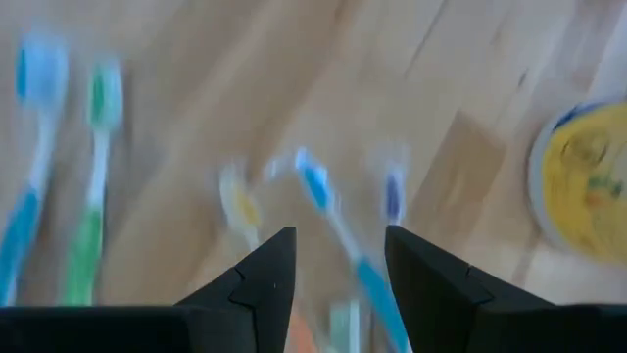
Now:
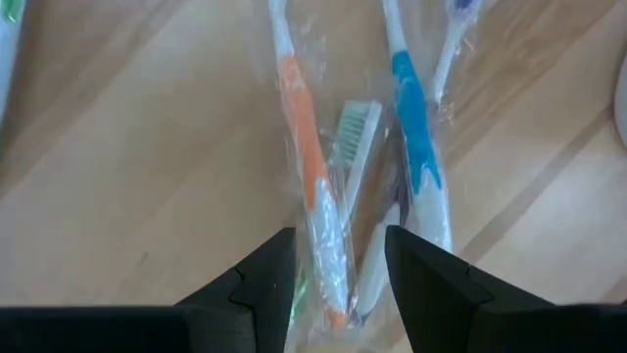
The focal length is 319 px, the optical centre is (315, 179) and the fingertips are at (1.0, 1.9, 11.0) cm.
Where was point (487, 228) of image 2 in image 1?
out of view
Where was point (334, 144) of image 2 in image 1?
[330, 346]
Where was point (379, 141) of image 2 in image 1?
[365, 330]
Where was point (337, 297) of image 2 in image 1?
out of view
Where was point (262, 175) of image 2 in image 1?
out of view
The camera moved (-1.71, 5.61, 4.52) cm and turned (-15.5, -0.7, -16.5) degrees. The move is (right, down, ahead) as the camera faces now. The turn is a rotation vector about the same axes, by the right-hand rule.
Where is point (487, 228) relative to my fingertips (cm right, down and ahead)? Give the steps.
In image 1: out of view, so can't triangulate
Depth ~ 17.5 cm
Right of the camera = (x - centre x) * depth / focal length = (487 - 315) * 17.5 / 319 = 9.4 cm
Down from the camera = (y - centre y) * depth / focal length = (228 - 179) * 17.5 / 319 = 2.7 cm
Offset = (right, down, depth) - fingertips = (9.4, 2.7, 17.5) - (1.0, 1.9, 11.0) = (8.4, 0.8, 6.5) cm
Is that point where the fingertips would close? no
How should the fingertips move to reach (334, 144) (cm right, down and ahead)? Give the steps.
In image 1: (330, 346)
Lens distortion: small
With the camera's turn undone = (330, 346) rotated by (15.5, 0.7, 16.5) degrees = (300, 247)
Shift in y = 247 - 144 = 103 px
Pixels from centre = 247 - 179 = 68 px
Depth = (focal length * move down - pixels from centre * move ahead) / shift = (319 * 5.61 - 68 * 4.52) / 103 = (1789.59 - 307.36) / 103 = 1482.23 / 103 = 14.4 cm
Right of the camera = (x - centre x) * depth / focal length = (334 - 315) * 14.4 / 319 = 0.9 cm
Down from the camera = (y - centre y) * depth / focal length = (144 - 179) * 14.4 / 319 = -1.6 cm
Offset = (right, down, depth) - fingertips = (0.9, -1.6, 14.4) - (1.0, 1.9, 11.0) = (-0.1, -3.5, 3.4) cm
Is that point where the fingertips would close? no
